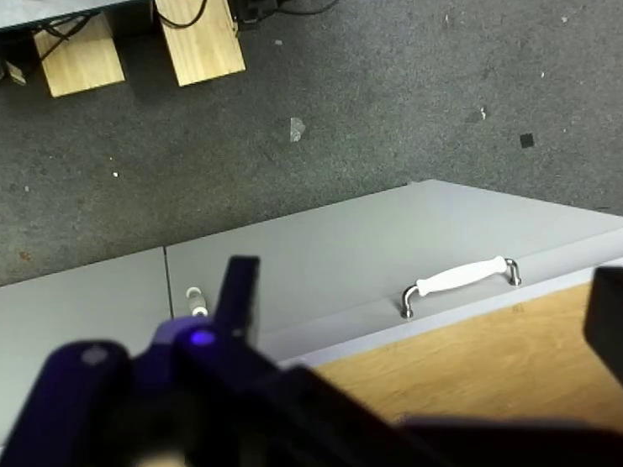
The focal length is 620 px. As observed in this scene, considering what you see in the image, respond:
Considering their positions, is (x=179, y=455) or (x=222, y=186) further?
(x=222, y=186)

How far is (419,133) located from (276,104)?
36.4 centimetres

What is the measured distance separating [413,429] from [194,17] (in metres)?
1.240

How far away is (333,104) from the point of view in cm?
147.6

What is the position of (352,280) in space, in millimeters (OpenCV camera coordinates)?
(52, 59, 788)

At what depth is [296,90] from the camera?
57.23 inches

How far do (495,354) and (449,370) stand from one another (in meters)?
0.046

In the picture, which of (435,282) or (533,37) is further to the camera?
(533,37)

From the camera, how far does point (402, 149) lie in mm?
1527

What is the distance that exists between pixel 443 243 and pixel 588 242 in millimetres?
201

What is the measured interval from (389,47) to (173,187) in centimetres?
61.4

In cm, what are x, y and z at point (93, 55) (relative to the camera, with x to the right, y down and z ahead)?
(-44.6, -36.5, 125.0)

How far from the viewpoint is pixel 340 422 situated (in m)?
0.086

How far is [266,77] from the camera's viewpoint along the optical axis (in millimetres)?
1434

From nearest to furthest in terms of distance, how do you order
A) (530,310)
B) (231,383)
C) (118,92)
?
(231,383), (530,310), (118,92)

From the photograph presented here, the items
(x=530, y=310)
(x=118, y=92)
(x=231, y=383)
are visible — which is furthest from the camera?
(x=118, y=92)

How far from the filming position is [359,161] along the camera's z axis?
151.0 cm

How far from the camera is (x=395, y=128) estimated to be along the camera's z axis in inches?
59.69

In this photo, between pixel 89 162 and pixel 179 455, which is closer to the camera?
pixel 179 455

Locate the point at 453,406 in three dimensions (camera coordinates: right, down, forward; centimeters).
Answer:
(12.5, 15.4, 55.1)

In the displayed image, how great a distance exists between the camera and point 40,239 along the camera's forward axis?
1383mm

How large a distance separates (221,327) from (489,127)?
5.077 ft

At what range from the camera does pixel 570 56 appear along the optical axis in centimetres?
158.6
